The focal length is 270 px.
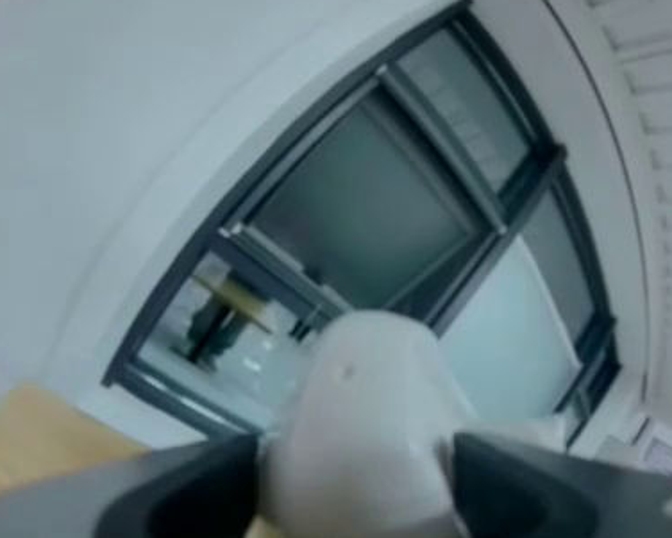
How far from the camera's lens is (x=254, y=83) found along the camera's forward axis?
21.53 inches

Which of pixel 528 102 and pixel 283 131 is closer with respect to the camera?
pixel 283 131

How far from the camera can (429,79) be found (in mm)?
1164

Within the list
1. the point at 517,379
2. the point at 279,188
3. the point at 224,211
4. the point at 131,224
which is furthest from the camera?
the point at 517,379

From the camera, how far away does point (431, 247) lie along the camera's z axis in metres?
1.255

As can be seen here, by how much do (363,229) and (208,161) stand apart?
0.771 metres

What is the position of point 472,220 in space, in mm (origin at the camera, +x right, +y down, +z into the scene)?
(637, -239, 1179)

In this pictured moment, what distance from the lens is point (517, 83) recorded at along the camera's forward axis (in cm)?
111.1

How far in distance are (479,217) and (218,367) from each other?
191.4cm

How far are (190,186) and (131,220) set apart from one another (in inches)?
5.85

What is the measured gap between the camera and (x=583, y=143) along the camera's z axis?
1095 millimetres

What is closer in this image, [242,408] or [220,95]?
[220,95]

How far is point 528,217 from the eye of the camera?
1.129 meters

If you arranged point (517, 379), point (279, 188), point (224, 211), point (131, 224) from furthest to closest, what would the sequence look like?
point (517, 379), point (279, 188), point (224, 211), point (131, 224)

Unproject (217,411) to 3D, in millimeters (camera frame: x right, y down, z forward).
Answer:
(-516, 594, 1003)

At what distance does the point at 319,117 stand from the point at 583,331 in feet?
8.519

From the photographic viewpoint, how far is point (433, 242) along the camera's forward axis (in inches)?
49.12

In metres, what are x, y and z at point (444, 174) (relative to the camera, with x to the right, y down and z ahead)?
(0.462, -0.421, 1.103)

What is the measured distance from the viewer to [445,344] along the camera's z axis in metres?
1.231

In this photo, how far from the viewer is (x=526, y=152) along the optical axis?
1364 millimetres

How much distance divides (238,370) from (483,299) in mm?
1701

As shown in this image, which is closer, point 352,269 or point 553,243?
point 352,269

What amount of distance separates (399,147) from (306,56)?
62.0 centimetres
